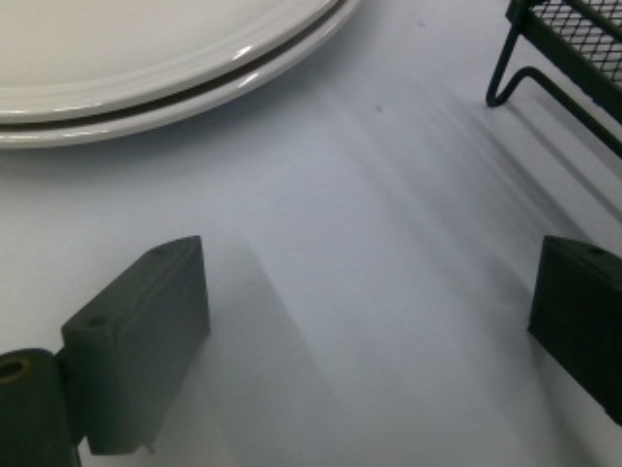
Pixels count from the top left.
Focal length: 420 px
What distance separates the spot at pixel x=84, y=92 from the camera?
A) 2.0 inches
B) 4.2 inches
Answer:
B
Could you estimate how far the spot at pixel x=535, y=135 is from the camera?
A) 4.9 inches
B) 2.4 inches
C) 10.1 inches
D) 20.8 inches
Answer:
A
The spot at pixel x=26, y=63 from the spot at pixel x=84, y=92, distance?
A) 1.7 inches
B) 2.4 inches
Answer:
B
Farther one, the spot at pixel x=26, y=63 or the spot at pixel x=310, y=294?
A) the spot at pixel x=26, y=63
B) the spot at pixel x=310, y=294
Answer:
A
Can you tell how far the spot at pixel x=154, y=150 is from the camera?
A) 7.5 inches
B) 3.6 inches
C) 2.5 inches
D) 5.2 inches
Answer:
D
